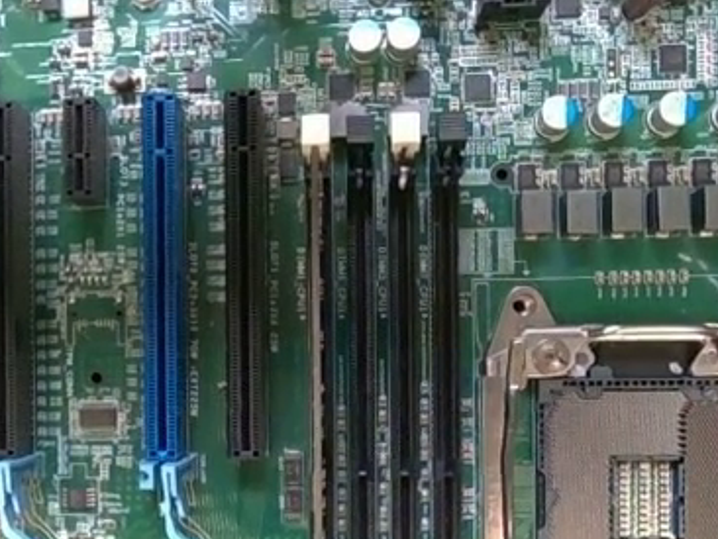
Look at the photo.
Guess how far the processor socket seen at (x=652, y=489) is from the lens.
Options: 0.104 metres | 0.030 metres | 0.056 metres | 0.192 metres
0.192 metres
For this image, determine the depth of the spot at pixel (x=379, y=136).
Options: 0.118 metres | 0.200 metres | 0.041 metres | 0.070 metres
0.200 metres
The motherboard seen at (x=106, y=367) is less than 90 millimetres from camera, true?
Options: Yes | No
No
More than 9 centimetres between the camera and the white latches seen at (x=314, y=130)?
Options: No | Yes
Yes
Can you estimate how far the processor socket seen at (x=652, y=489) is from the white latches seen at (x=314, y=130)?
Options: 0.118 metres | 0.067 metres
0.118 metres
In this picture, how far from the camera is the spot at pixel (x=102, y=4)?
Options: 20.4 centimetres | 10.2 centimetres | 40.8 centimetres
20.4 centimetres
